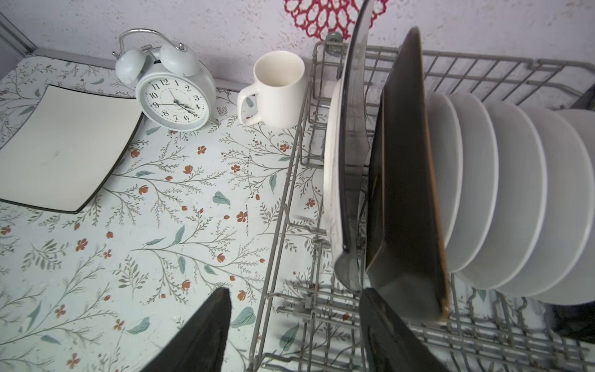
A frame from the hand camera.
Along the viewing direction, how far away is the black-backed plate at 402,176? Roughly is fine. Write numbers in words.
=> five inches
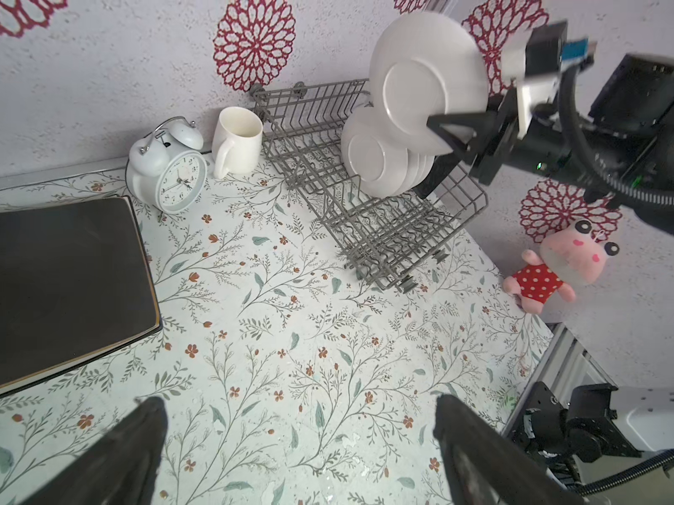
Along the viewing direction, how far away is the round white plate at 424,74? Roughly is fine. Write numbers in words.
=> fourteen inches
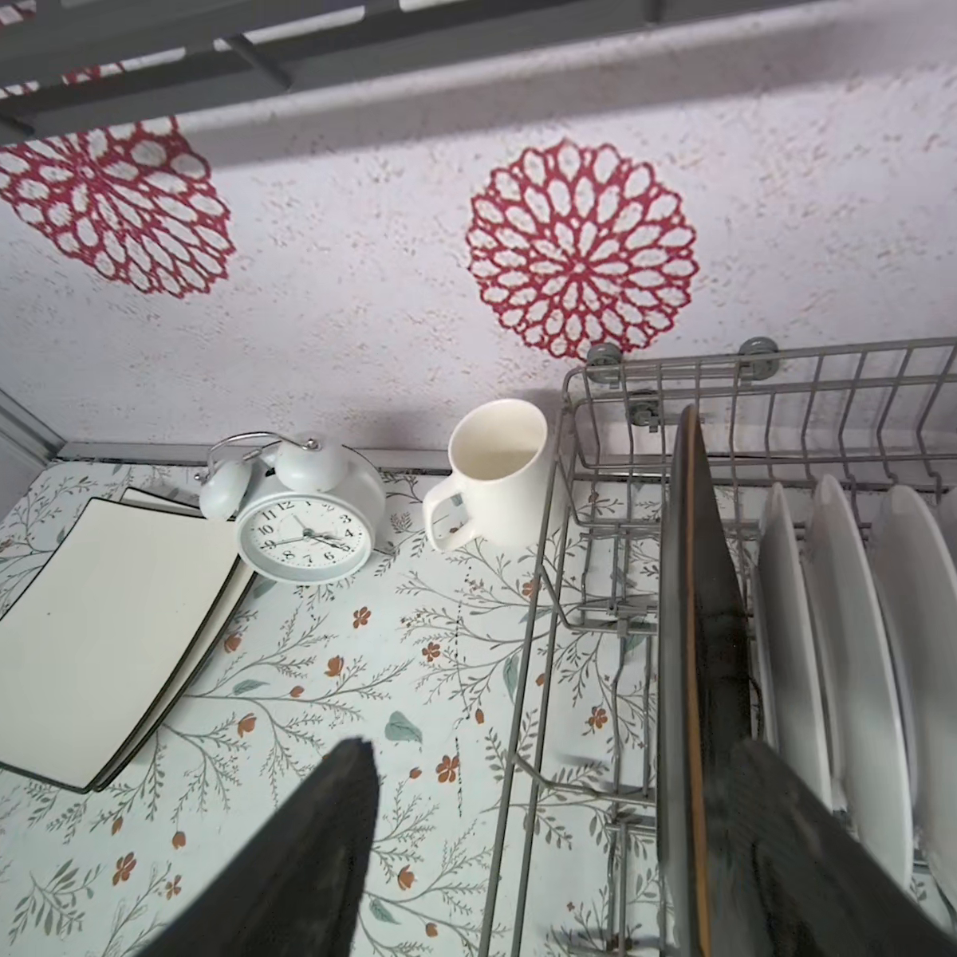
Along the viewing direction, how far away is the black-backed plate at 696,580? Roughly is fine. Write numbers in words.
=> eight inches
